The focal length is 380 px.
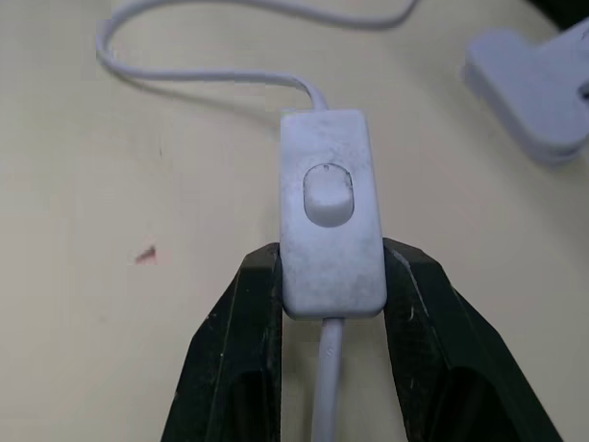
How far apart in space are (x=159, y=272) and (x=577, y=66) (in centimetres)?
19.7

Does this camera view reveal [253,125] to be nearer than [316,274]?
No

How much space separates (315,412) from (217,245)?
6.3cm

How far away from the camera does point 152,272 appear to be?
0.387 ft

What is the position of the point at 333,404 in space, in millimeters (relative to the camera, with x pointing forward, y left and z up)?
(78, -8, -38)

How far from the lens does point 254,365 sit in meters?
0.062

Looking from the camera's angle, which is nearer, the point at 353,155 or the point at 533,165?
the point at 353,155

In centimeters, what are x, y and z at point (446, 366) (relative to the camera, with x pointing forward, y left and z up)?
(6.0, -2.4, -2.3)

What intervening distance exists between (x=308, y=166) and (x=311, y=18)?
14.0 cm

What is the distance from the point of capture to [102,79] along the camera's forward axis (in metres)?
0.156

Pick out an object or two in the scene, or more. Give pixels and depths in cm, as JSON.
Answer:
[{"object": "switch", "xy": [331, 204], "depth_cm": 8.6}]

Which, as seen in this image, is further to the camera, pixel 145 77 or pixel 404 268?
pixel 145 77

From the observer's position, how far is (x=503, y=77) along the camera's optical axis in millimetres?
176

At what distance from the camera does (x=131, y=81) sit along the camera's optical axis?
0.519ft

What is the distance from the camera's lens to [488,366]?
2.38 inches

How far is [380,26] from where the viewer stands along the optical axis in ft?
0.676

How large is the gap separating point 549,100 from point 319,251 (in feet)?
0.488

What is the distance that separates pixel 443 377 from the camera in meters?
0.061
